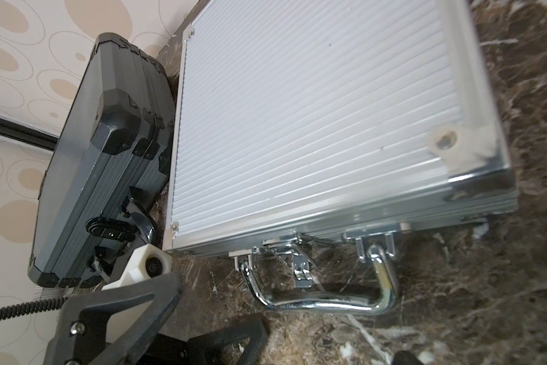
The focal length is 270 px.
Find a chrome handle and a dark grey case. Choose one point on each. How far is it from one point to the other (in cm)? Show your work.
Chrome handle: pixel (333, 302), depth ~ 16.3 cm
Dark grey case: pixel (112, 155), depth ~ 30.1 cm
Gap across the image ~ 23.8 cm
Depth gap = 30.1 - 16.3 = 13.8 cm
Total distance = sqrt(gap across the image**2 + depth gap**2) = sqrt(23.8**2 + 13.8**2) = 27.5 cm
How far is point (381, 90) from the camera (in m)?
0.110
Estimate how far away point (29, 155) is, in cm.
74.0
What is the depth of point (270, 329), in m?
0.203
